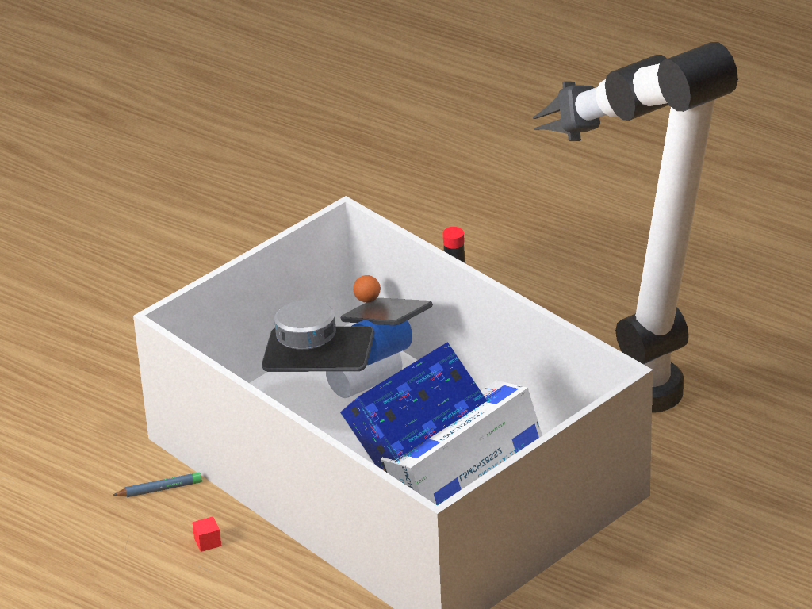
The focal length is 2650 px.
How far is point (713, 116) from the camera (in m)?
4.415
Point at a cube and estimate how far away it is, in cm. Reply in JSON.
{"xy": [206, 534], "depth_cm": 357.9}
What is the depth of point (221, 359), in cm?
381.5
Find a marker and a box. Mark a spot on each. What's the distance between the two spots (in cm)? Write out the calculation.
Marker: pixel (160, 484), depth ~ 368.9 cm
Box: pixel (413, 405), depth ~ 349.8 cm
Offset in the image plane ~ 37.0 cm
Depth offset = 368.9 - 349.8 = 19.1 cm
Total distance = sqrt(offset in the image plane**2 + depth offset**2) = sqrt(37.0**2 + 19.1**2) = 41.6 cm
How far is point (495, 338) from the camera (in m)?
3.738
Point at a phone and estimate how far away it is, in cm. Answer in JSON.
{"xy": [324, 357], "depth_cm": 372.4}
